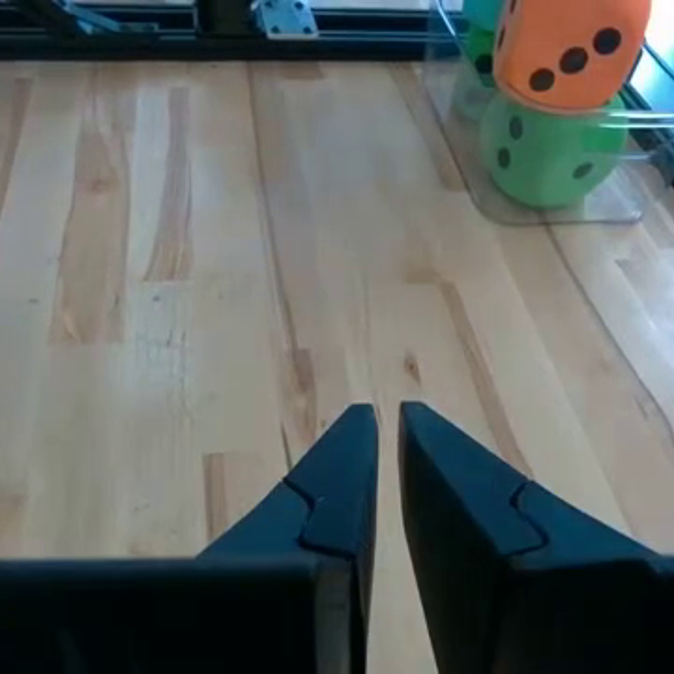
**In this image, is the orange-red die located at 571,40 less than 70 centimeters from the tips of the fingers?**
yes

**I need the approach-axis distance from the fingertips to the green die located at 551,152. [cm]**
36.4 centimeters

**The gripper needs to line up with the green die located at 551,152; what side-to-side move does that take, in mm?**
142 millimeters right

